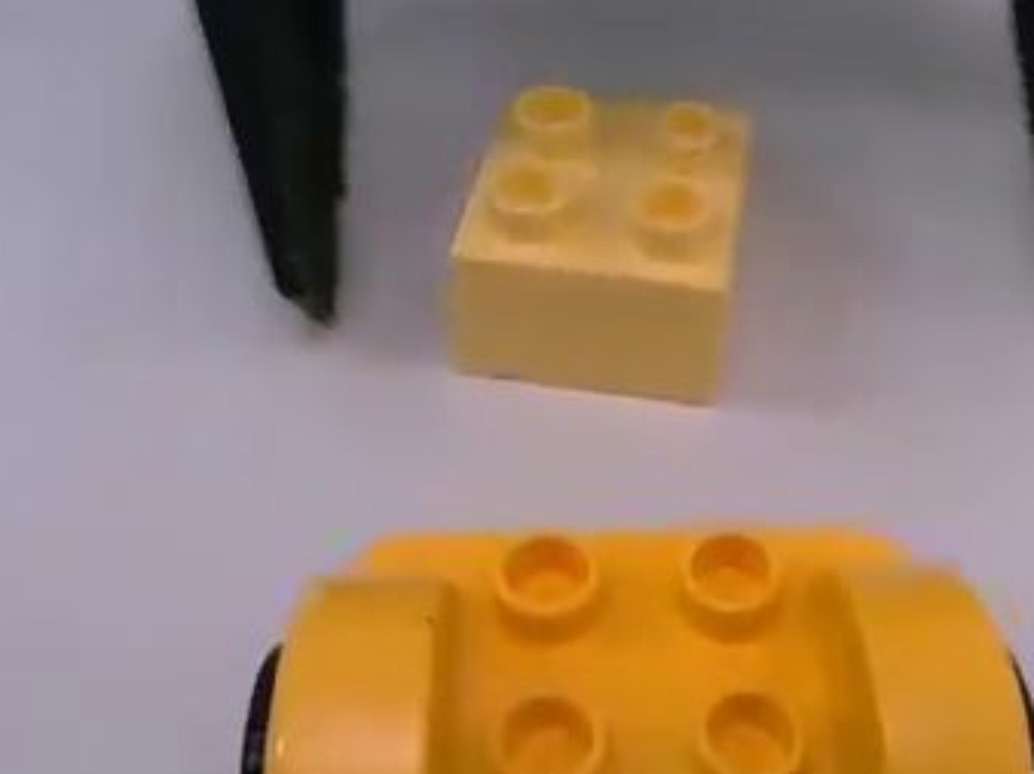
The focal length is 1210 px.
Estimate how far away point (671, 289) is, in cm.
13.6
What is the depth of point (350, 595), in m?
0.10
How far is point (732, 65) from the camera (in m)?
0.20
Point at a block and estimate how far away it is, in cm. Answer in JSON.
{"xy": [601, 221], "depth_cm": 13.9}
